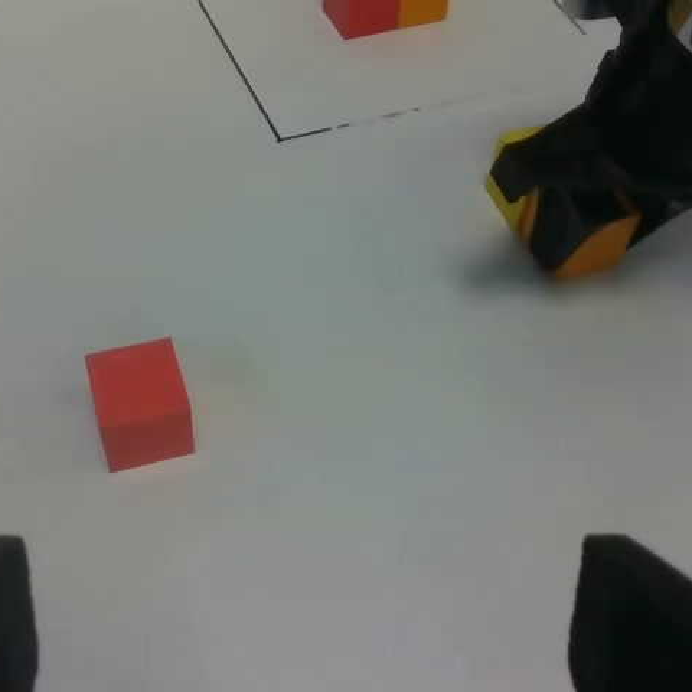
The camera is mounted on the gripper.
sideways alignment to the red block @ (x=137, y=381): left: 6.8 centimetres
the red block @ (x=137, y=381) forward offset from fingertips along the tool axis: 24.9 centimetres
